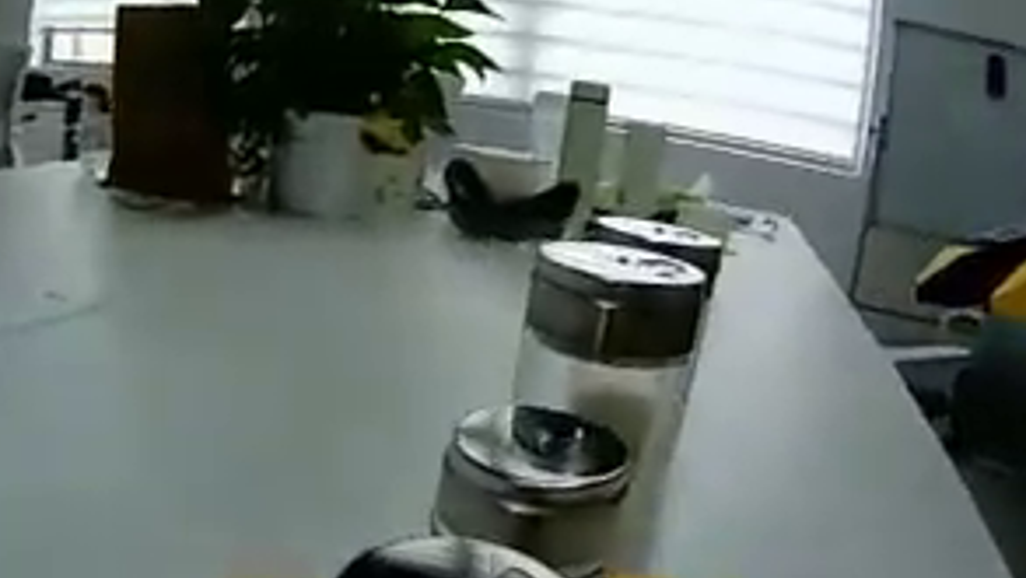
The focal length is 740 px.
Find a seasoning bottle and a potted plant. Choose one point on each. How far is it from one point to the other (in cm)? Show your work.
Seasoning bottle: pixel (530, 474), depth ~ 15.2 cm
Potted plant: pixel (351, 47), depth ~ 86.4 cm
Gap across the image ~ 34.0 cm
Depth gap = 86.4 - 15.2 = 71.2 cm
Straight-line distance = sqrt(gap across the image**2 + depth gap**2) = sqrt(34.0**2 + 71.2**2) = 78.9 cm
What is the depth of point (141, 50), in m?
0.86
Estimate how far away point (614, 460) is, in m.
0.16
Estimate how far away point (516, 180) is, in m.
1.12
